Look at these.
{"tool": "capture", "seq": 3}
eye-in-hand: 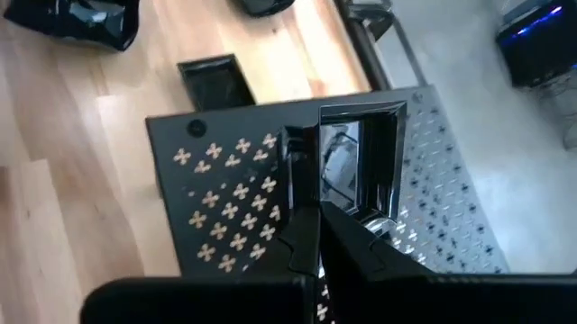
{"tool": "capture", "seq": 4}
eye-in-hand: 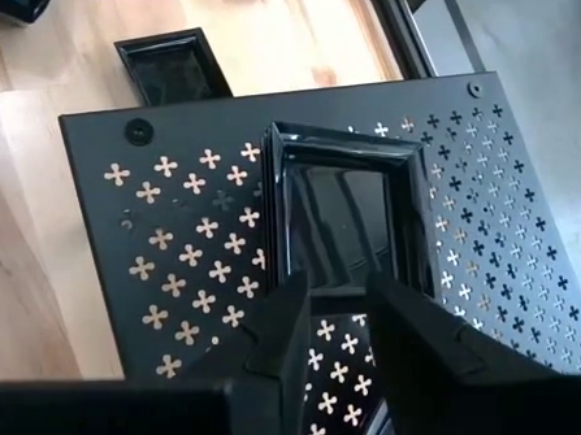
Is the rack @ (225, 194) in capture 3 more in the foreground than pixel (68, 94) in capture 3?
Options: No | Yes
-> Yes
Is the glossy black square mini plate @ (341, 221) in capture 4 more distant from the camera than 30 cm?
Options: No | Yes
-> No
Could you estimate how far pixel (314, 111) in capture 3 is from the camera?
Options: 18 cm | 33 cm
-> 18 cm
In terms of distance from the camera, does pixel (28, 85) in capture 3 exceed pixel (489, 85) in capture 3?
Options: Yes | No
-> No
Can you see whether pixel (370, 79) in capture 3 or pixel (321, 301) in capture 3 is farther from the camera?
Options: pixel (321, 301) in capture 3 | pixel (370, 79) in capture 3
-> pixel (370, 79) in capture 3
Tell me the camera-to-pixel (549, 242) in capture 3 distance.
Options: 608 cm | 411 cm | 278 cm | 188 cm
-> 188 cm
